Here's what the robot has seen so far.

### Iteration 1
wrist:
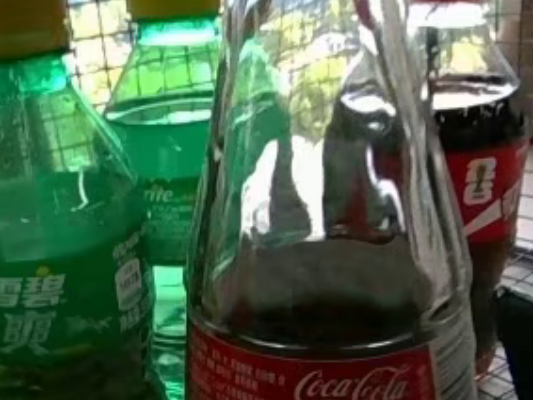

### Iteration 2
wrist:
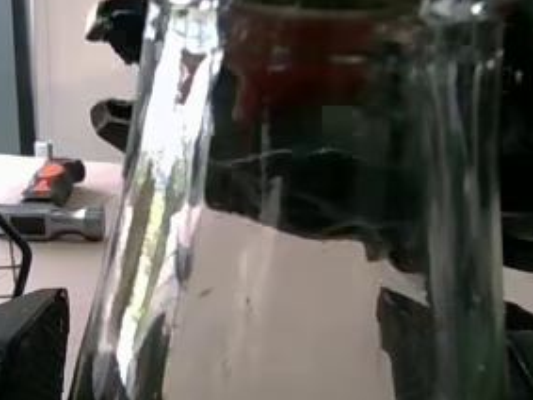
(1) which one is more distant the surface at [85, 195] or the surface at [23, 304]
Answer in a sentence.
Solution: It would be the surface at [85, 195].
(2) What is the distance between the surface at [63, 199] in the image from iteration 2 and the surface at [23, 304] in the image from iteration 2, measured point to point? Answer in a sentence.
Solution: I get 43.5 cm.
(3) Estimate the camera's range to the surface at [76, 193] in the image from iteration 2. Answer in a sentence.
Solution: I'd estimate 53.4 cm.
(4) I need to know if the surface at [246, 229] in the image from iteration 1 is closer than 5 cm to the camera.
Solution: no
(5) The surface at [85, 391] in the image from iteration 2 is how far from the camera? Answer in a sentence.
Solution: I'd estimate 6.6 cm.
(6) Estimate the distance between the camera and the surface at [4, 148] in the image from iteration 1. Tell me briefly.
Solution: Roughly 18.1 cm.
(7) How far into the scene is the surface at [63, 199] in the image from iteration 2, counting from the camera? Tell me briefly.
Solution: Roughly 50.6 cm.
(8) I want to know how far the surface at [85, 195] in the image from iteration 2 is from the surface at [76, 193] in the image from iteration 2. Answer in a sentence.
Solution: It comes to 0.9 cm.
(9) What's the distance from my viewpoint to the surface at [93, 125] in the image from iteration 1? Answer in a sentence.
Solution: I'd say 19.9 cm.
